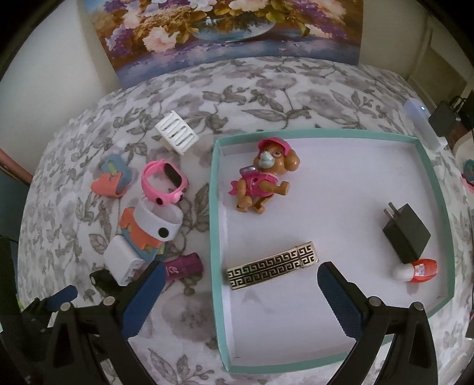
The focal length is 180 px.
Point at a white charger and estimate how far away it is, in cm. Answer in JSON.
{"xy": [122, 261], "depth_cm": 16.0}
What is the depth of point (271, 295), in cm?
15.5
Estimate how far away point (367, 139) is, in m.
0.18
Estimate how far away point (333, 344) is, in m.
0.13
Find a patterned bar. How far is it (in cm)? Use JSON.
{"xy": [242, 276], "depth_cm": 15.0}
